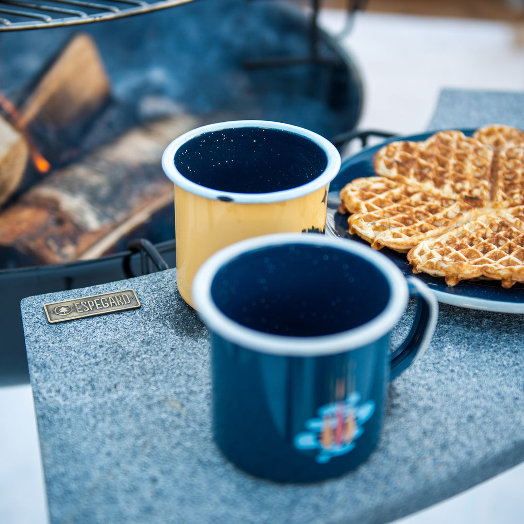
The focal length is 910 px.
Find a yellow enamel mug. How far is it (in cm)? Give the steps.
Location: (245, 186)
Opposite edges: (174, 219), (333, 145)
Apparent size = sqrt((333 - 174)**2 + (219 - 145)**2) = 175 px
True size ~ 8.5 cm
Depth = focal length * true size / apparent size = 910 * 8.5 / 175 = 44.2 cm
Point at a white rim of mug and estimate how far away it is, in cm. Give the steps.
Location: (299, 342)
Opposite edges: (194, 299), (406, 305)
Apparent size = sqrt((406 - 194)**2 + (305 - 299)**2) = 212 px
True size ~ 8.1 cm
Depth = focal length * true size / apparent size = 910 * 8.1 / 212 = 34.8 cm
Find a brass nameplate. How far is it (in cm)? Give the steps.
Location: (91, 306)
Opposite edges: (45, 313), (138, 297)
Apparent size = sqrt((138 - 45)**2 + (313 - 297)**2) = 94 px
True size ~ 4.9 cm
Depth = focal length * true size / apparent size = 910 * 4.9 / 94 = 47.4 cm
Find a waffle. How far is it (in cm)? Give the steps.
Location: (399, 213)
Opposite edges: (344, 205), (467, 220)
Apparent size = sqrt((467 - 344)**2 + (220 - 205)**2) = 124 px
True size ~ 7.1 cm
Depth = focal length * true size / apparent size = 910 * 7.1 / 124 = 52.1 cm
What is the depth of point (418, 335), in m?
0.397
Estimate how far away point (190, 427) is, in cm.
40.8
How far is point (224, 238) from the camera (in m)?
0.421
